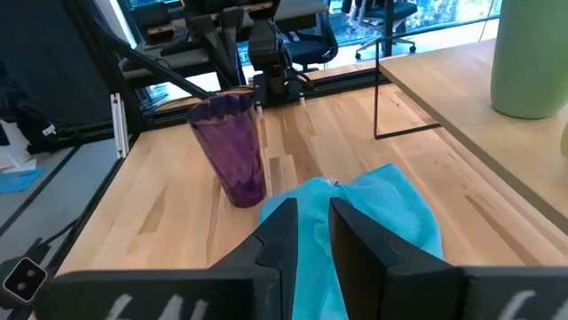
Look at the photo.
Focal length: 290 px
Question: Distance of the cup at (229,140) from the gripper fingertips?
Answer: 0.276 m

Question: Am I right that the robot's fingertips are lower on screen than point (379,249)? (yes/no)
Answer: no

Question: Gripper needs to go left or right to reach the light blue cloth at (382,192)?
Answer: right

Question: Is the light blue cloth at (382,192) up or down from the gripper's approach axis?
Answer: down

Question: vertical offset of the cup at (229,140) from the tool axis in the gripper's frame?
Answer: 0.050 m down

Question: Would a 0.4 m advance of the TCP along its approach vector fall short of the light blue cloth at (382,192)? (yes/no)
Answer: no

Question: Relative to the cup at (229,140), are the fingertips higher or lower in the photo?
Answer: lower

